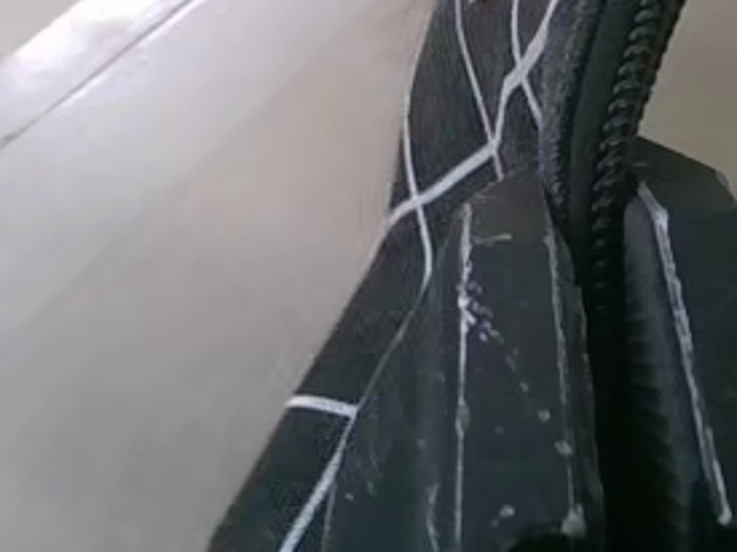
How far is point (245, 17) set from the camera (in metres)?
0.225

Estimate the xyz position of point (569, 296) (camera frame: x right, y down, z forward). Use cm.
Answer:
(1.3, 0.1, 6.9)

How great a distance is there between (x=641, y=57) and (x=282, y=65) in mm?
147

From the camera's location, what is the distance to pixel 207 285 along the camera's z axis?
19.3cm

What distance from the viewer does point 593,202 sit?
0.256 feet

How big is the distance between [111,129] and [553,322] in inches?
6.46

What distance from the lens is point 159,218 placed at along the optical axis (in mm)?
202

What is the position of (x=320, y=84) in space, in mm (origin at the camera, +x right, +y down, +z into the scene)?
(-10, -38, 212)

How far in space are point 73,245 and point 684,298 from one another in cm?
15.5

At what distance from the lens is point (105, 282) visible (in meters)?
0.197

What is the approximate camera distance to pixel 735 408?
0.061m

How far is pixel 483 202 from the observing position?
0.258 ft

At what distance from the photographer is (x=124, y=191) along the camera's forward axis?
0.207 meters

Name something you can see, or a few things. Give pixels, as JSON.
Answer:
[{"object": "pouch", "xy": [513, 33]}]
